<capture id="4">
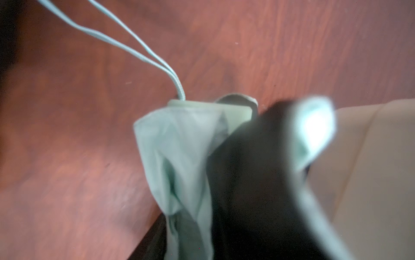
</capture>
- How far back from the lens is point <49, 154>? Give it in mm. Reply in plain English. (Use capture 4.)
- About 108 mm from the camera.
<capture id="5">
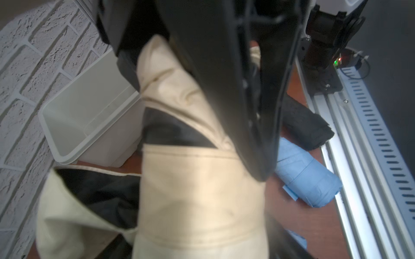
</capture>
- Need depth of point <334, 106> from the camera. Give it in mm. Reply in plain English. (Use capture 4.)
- 150 mm.
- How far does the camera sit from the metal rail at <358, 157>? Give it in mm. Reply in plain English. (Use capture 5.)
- Around 291 mm.
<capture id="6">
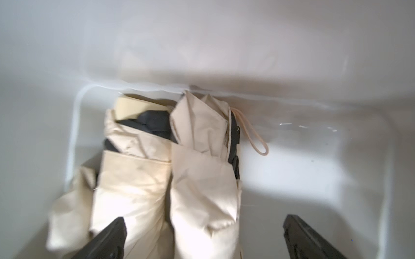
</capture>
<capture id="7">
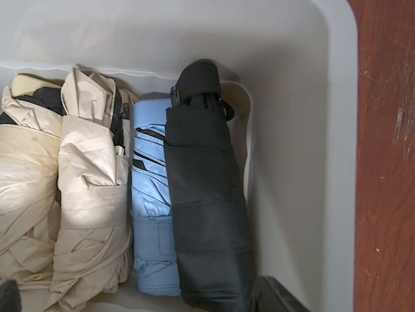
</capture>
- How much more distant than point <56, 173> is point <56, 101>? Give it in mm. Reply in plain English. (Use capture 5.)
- 339 mm behind.
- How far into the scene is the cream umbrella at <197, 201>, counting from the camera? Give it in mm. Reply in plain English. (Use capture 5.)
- That's 52 mm.
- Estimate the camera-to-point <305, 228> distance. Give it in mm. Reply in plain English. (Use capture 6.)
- It's roughly 79 mm from the lens.
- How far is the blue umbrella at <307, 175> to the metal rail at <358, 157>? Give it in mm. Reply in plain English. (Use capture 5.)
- Just about 127 mm.
